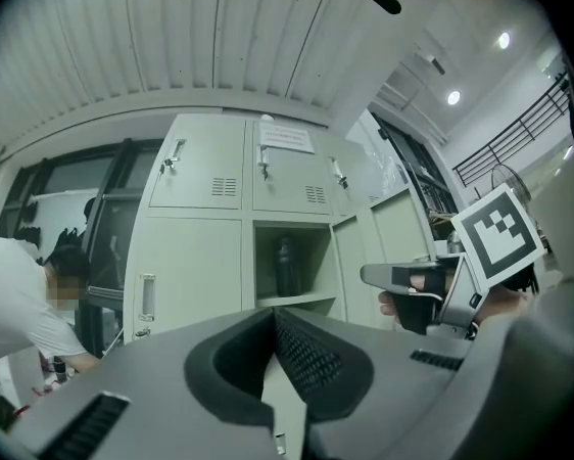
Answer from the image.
How far into the scene is the dark bottle at [285, 268], counting from the camera? Answer: The distance from the camera to the dark bottle at [285, 268] is 480 mm.
I'd like to know the distance between the dark bottle at [285, 268] and pixel [276, 98]. Answer: Taking depth into account, the dark bottle at [285, 268] and pixel [276, 98] are 1767 mm apart.
Camera-wise, pixel [178, 132] or pixel [199, 302], which is closer? Answer: Of pixel [178, 132] and pixel [199, 302], the shallower in depth is pixel [199, 302].
Report the depth difference of pixel [276, 98] with respect to pixel [257, 218]. Answer: The extra depth of pixel [276, 98] over pixel [257, 218] is 935 mm.
Depth to pixel [247, 292], please. Answer: Along the camera's viewing axis, pixel [247, 292] is 351 mm out.
Say how far pixel [247, 292] is from pixel [257, 218]. Answer: The 3D distance between pixel [247, 292] and pixel [257, 218] comes to 203 mm.
Let me know the depth of pixel [322, 166]. Answer: The camera sees pixel [322, 166] at a depth of 595 mm.
How far does the camera sit from pixel [325, 191]? Answer: From where the picture was taken, pixel [325, 191] is about 547 mm away.
